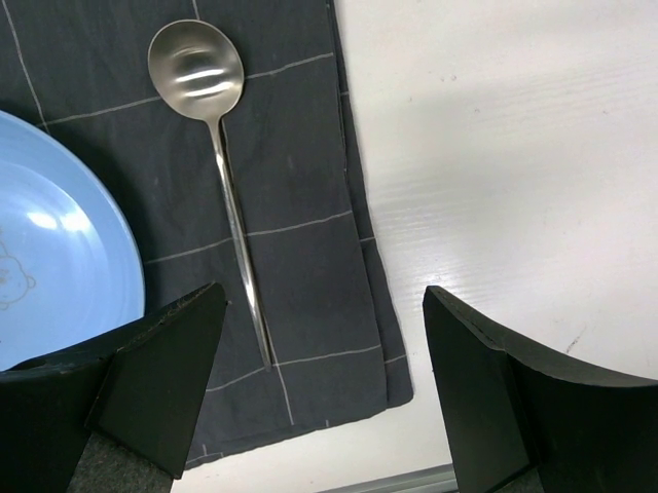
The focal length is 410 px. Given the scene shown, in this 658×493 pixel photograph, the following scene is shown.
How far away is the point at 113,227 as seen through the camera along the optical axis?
22.7 cm

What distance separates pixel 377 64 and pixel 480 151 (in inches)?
3.27

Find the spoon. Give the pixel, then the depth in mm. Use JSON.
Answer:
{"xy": [231, 196], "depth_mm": 242}

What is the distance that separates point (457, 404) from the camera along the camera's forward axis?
110mm

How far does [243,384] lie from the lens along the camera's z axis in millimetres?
268

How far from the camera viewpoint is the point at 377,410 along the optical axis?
0.277 m

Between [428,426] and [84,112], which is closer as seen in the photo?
[84,112]

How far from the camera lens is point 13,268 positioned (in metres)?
0.243

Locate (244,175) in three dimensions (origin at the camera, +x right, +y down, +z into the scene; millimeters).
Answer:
(-56, -41, 241)

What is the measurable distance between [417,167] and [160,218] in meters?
0.160

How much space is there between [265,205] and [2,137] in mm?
146

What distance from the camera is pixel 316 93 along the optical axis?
230 mm

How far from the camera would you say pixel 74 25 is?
21.8 centimetres

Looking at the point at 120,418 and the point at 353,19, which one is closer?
the point at 120,418

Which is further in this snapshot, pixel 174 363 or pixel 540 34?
pixel 540 34

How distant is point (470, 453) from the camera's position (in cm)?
9.8

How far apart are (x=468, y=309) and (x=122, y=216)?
0.191 meters

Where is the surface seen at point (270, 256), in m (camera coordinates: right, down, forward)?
(-0.042, 0.008, 0.252)
